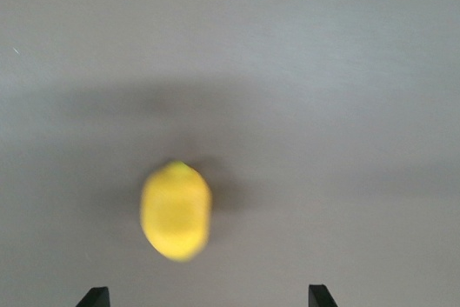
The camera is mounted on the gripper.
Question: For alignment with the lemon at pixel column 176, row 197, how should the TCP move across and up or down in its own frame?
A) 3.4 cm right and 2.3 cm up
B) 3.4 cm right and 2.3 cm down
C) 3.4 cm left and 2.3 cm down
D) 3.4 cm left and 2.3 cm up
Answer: D

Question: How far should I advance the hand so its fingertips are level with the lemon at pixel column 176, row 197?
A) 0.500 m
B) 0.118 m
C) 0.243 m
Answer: B

